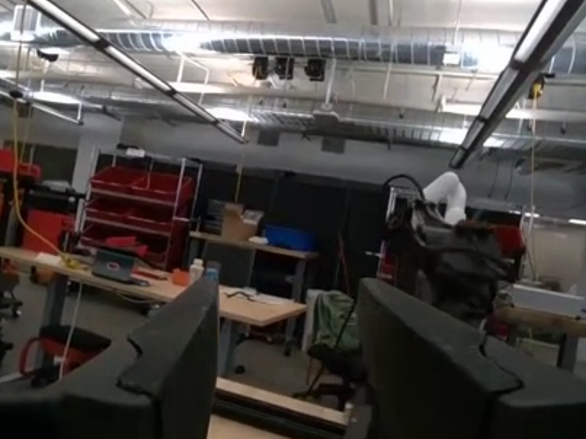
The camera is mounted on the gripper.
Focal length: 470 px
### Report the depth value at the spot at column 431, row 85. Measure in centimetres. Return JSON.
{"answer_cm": 451.6}

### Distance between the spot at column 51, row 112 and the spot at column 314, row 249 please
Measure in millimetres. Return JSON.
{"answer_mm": 3432}

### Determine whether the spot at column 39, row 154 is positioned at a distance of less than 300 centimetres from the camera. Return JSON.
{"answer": false}

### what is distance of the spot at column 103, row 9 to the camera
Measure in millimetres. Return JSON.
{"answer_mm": 4012}

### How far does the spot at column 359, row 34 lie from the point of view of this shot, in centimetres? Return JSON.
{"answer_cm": 353.2}

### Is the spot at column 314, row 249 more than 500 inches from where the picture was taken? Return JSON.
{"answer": false}

